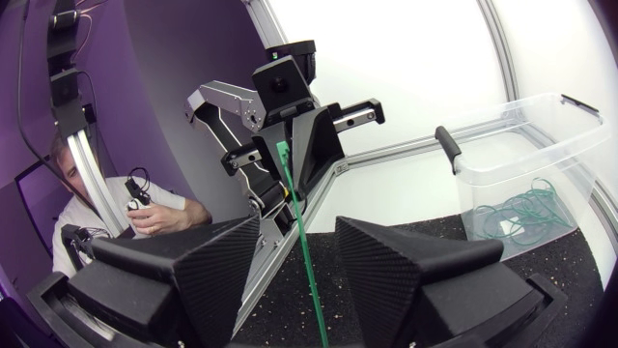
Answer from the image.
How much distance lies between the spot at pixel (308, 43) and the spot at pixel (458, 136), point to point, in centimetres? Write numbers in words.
Sixty-one centimetres.
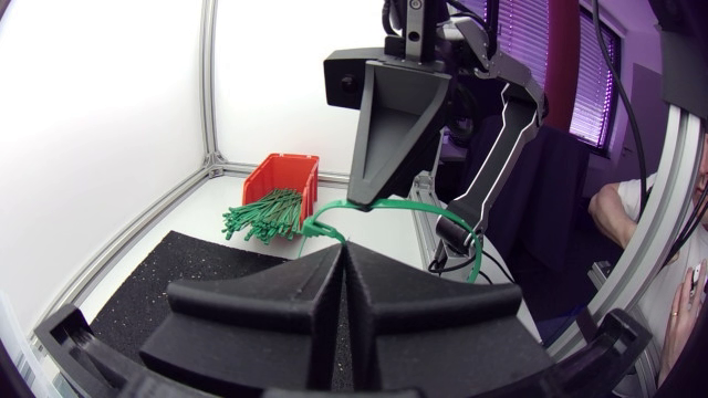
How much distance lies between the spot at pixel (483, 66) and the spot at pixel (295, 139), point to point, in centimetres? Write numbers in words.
Sixty-five centimetres.
